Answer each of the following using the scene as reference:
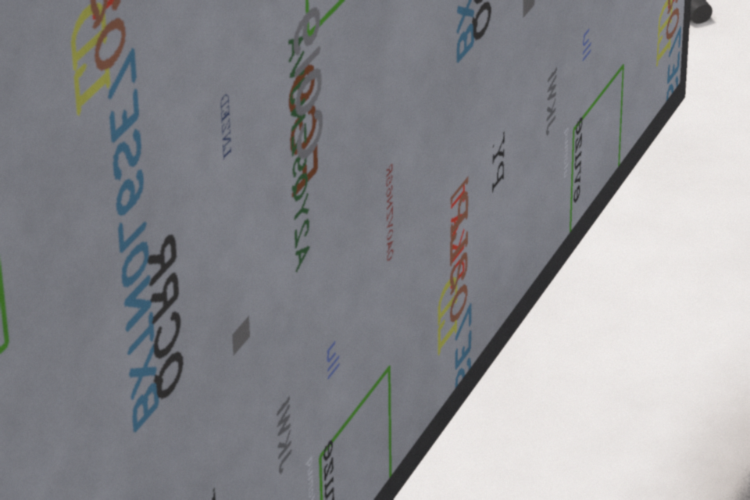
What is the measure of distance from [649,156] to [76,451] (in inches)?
24.94

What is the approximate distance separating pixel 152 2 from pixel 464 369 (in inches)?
10.65

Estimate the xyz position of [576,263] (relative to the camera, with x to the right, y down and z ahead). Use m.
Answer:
(0.083, 0.006, 1.142)

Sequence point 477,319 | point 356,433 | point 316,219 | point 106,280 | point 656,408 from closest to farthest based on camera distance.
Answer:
point 106,280, point 316,219, point 356,433, point 477,319, point 656,408

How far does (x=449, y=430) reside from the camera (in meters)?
1.050

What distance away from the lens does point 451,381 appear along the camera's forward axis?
0.829 metres

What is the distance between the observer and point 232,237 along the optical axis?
0.659 m

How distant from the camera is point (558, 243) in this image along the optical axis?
895 millimetres

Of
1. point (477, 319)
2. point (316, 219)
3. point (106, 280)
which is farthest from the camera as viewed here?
point (477, 319)

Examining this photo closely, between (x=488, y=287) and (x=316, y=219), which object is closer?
(x=316, y=219)

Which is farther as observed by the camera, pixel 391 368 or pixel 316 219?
pixel 391 368

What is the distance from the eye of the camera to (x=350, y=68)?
0.702 metres

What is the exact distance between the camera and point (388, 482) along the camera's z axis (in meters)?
0.800

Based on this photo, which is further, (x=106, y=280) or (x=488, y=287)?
(x=488, y=287)

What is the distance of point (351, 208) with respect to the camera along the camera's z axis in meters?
0.725

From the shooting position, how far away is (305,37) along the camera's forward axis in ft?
2.202

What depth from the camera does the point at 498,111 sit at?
2.665 feet

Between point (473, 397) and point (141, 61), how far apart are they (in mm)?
490

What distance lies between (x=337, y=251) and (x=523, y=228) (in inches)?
5.77

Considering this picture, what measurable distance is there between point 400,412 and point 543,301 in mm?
332

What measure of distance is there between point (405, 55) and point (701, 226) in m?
0.450

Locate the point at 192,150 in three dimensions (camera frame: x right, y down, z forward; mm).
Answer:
(-41, -22, 628)

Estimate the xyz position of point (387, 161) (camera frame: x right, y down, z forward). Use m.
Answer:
(0.003, -0.024, 0.740)
